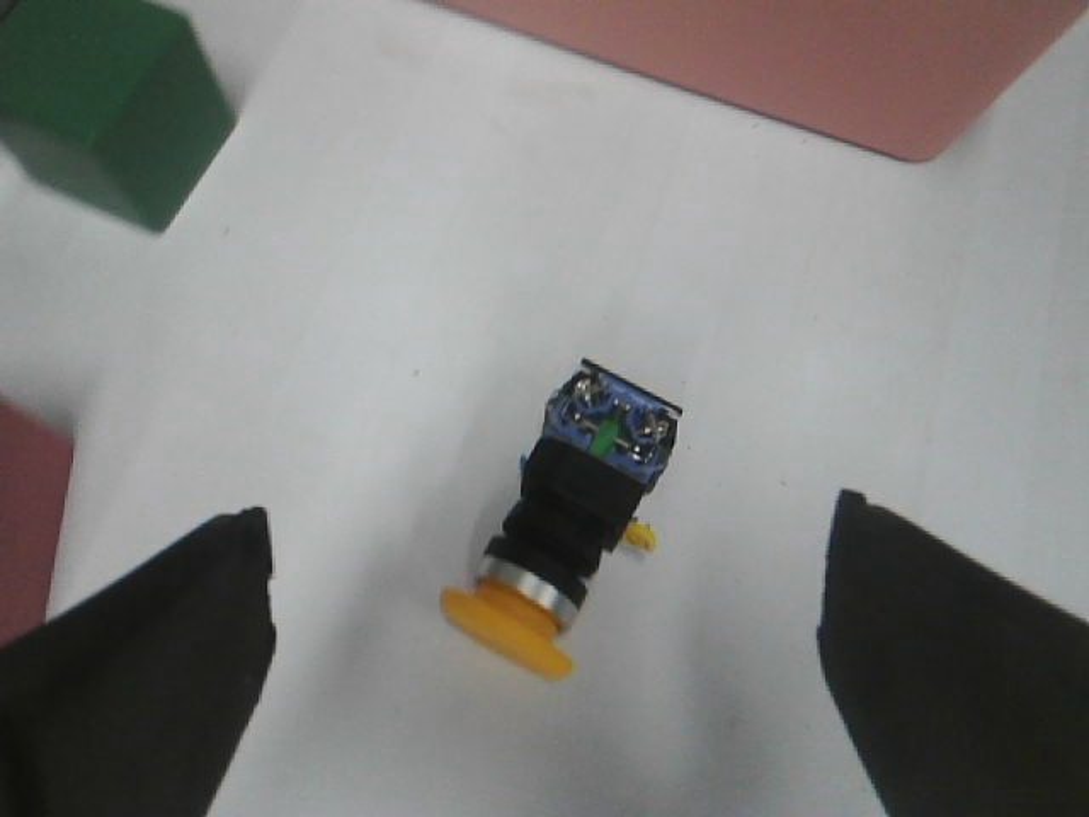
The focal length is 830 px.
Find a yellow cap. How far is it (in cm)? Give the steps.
Pixel: (513, 625)
Opposite edges: (453, 587), (572, 664)
Size in pixels = sqrt((572 - 453)^2 + (664 - 587)^2) = 142 px
Actual size: about 3.6 cm
Depth = focal length * actual size / size in pixels = 830 * 3.6 / 142 = 21.0 cm
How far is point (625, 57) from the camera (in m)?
0.30
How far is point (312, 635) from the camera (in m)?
0.24
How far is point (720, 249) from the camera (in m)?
0.28
